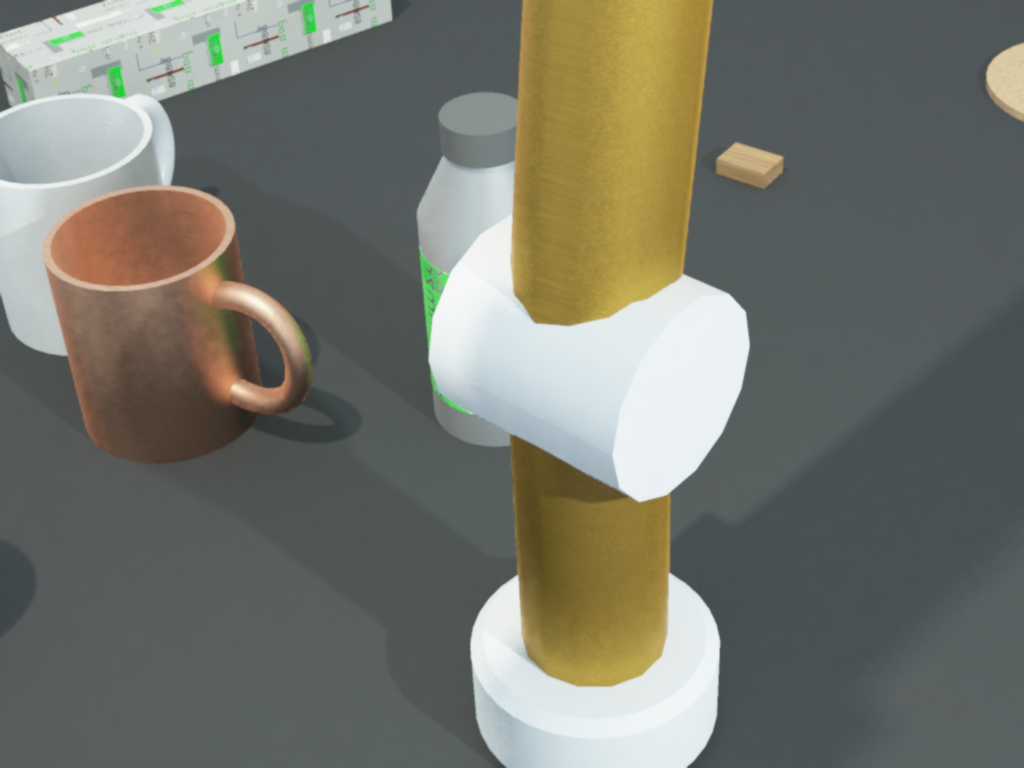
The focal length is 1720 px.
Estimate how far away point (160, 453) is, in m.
0.65
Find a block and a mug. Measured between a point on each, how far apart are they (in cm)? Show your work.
Block: pixel (749, 165), depth ≈ 78.9 cm
Mug: pixel (169, 334), depth ≈ 62.0 cm
Difference in the image plane ≈ 24.6 cm
Depth difference = 78.9 − 62.0 = 16.9 cm
Straight-line distance = √(difference in the image plane² + depth difference²) = √(24.6² + 16.9²) = 29.8 cm
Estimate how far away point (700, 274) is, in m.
0.74
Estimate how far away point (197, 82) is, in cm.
88.7
